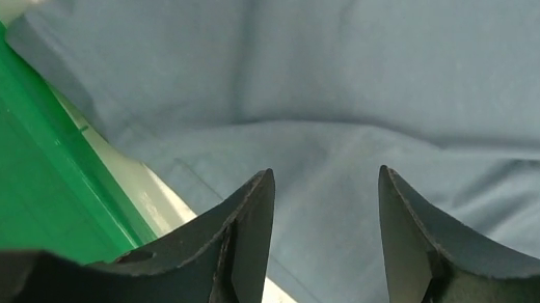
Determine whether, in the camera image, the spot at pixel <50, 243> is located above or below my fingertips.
below
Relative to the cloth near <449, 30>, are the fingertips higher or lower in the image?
lower
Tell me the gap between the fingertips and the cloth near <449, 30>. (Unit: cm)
20.9
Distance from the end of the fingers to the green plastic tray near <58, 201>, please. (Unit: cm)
22.1
